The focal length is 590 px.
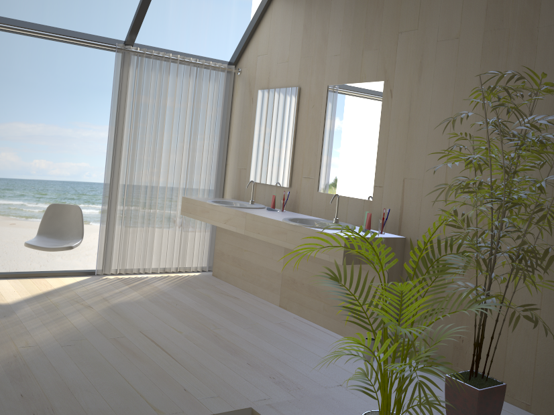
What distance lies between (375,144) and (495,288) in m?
1.38

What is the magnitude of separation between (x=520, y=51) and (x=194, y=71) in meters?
3.26

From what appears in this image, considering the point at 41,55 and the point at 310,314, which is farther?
the point at 41,55

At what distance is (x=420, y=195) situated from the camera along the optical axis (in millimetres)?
3873

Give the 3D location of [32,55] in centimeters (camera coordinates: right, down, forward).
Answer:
(-589, -367, 1431)

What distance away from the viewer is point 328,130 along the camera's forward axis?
4.70 metres

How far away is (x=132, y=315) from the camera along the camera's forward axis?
434 centimetres

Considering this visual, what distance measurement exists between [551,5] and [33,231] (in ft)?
45.9

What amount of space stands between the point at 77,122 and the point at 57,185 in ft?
5.43

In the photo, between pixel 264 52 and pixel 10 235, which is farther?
pixel 10 235

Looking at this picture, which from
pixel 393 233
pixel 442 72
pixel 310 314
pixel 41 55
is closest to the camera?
pixel 442 72

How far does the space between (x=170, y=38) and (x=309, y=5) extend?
11.2 metres

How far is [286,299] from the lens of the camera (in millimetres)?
4881

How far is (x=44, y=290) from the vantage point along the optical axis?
15.8ft

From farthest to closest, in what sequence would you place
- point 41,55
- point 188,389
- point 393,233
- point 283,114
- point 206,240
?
point 41,55, point 206,240, point 283,114, point 393,233, point 188,389

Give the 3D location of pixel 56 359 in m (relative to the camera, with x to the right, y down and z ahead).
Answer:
(-1.21, 0.83, 3.37)

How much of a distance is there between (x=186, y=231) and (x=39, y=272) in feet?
4.43

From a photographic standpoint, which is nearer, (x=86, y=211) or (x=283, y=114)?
(x=283, y=114)

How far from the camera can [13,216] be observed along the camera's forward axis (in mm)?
14579

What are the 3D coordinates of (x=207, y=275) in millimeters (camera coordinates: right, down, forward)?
(-684, 669, 5955)

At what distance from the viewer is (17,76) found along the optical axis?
14231mm

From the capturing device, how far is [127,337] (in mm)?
3857

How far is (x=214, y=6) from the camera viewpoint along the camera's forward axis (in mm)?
15563
